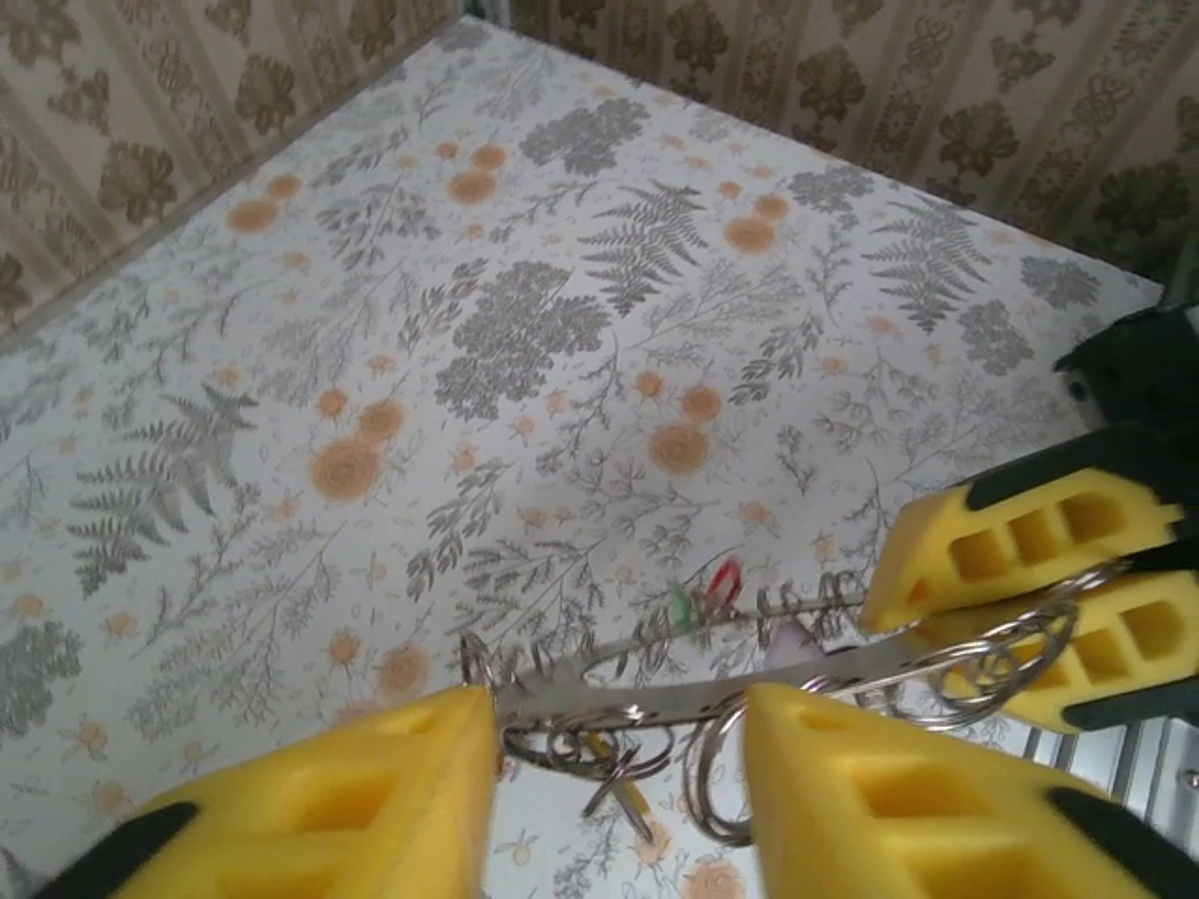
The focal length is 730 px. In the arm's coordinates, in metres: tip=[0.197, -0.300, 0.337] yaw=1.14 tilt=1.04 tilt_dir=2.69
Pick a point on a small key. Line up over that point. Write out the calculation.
Small key: at (637, 795)
Where the gripper would land: (600, 874)
Offset right in the image ≈ 0.021 m
Offset up in the image ≈ 0.036 m
Image right, in the arm's axes = (cos(yaw), sin(yaw)) = (cos(1.14), sin(1.14)) = (0.418, 0.909)
Image up, in the arm's axes = (-sin(yaw), cos(yaw)) = (-0.909, 0.418)
Move = offset right * image right + offset up * image up = 0.021 * (0.418, 0.909) + 0.036 * (-0.909, 0.418) = (-0.024, 0.034) m
Target = tip + move = (0.197, -0.300) + (-0.024, 0.034) = (0.173, -0.266) m
Length of the move = sqrt((-0.024)^2 + 0.034^2) = 0.042 m
Lined up to begin with (within 0.02 m)? 0.042 >= 0.02, so no
